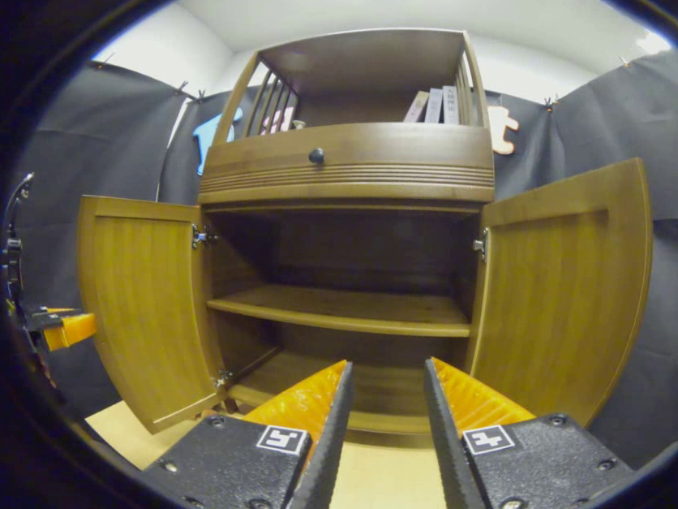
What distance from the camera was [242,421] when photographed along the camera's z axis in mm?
70

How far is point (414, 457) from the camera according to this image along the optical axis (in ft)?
1.24

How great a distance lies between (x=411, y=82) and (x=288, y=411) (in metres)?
0.86

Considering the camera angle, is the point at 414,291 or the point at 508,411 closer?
the point at 508,411

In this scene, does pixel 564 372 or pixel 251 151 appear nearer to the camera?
pixel 564 372

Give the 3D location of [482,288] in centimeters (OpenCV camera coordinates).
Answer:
(20.1, 5.5, 32.4)

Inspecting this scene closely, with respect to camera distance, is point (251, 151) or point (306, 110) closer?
point (251, 151)

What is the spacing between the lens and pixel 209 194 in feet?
1.27

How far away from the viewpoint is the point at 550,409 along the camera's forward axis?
12.8 cm

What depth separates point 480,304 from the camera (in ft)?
1.06

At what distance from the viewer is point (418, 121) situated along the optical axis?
56.0 cm

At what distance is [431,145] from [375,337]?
1.945ft

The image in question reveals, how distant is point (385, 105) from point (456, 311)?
684mm

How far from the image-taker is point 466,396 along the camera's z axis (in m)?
0.09

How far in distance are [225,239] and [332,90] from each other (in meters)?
0.62

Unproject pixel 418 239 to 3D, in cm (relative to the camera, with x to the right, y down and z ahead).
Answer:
(20.1, -4.3, 63.3)

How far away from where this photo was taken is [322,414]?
8.6cm

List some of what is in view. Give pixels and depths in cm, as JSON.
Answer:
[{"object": "inner shelf", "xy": [345, 309], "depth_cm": 45.8}]
